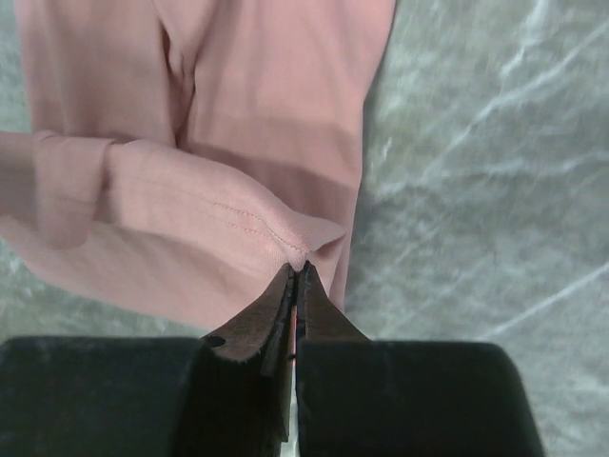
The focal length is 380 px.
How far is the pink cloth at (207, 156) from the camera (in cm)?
19.9
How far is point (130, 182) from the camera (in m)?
0.186
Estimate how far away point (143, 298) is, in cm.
23.8
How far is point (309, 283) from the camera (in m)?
0.119
